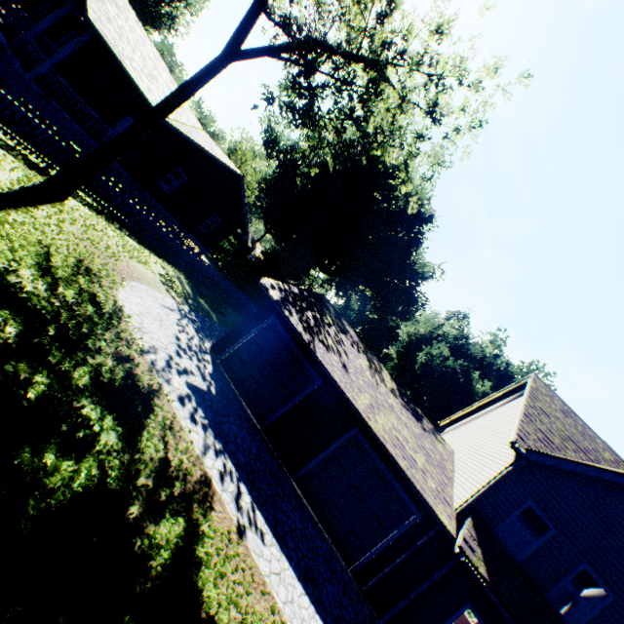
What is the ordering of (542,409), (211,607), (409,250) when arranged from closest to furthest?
(211,607), (542,409), (409,250)

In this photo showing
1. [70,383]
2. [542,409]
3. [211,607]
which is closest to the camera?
[211,607]

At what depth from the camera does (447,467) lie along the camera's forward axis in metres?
12.8

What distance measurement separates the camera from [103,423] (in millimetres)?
5344

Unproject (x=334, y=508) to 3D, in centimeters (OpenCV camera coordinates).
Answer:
(80, 687, 1091)

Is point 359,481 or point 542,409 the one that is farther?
point 542,409

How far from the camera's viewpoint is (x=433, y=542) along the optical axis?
10125 millimetres

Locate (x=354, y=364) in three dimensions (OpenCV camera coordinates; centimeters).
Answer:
(183, 225, 1348)

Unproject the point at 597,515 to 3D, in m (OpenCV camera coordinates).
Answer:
(8.80, 6.28, 9.63)

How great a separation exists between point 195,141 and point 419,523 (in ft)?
69.1

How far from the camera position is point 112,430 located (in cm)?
552

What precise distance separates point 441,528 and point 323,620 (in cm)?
499

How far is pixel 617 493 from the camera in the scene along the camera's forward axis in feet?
31.8

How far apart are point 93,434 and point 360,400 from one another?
8084 millimetres

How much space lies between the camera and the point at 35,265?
6684 millimetres

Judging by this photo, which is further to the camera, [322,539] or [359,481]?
[359,481]

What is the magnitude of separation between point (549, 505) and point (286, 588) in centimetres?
868

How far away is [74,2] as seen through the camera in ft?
43.7

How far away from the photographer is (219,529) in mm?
6098

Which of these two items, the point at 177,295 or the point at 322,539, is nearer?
the point at 322,539

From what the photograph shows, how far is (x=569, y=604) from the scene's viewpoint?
16516 millimetres

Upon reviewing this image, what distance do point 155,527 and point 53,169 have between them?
40.6 feet

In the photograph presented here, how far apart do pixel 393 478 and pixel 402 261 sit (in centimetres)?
3619
